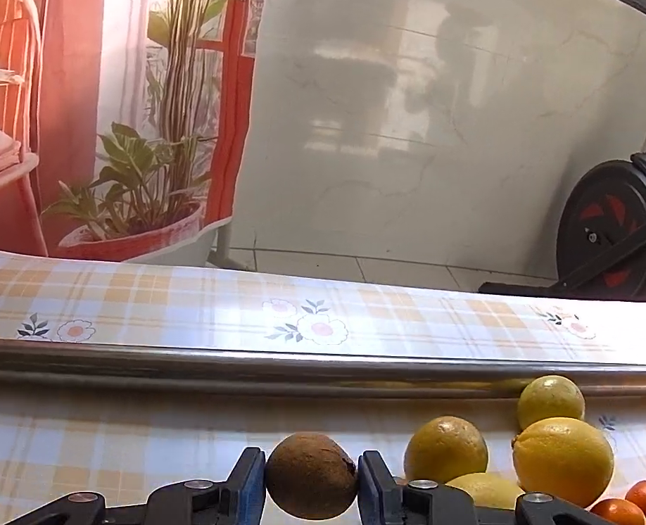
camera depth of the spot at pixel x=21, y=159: 70.3 centimeters
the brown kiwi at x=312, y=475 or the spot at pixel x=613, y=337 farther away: The spot at pixel x=613, y=337
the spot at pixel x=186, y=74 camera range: 91.9 centimeters
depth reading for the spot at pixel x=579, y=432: 26.4 centimeters
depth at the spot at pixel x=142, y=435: 27.0 centimeters
